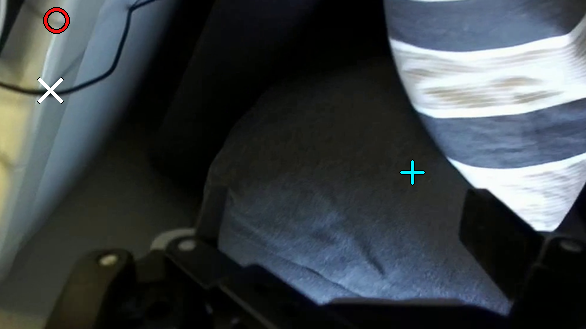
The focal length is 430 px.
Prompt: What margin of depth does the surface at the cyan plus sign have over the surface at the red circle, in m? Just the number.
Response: 0.185

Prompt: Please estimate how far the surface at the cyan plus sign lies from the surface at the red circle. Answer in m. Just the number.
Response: 0.367

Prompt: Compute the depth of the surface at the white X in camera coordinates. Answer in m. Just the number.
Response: 0.332

